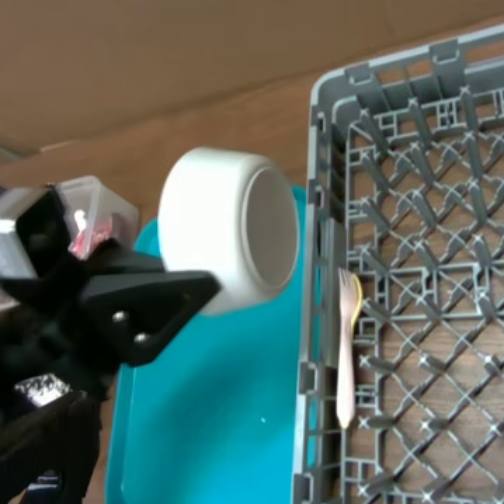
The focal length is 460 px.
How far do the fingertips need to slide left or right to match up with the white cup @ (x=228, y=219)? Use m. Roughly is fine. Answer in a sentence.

Laterally, the white cup @ (x=228, y=219) lies away from the gripper tips by 0.05 m to the left.

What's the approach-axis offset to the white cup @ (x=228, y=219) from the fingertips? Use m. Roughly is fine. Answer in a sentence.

Along the gripper's pointing direction, the white cup @ (x=228, y=219) lies ahead of the fingertips by 0.18 m.

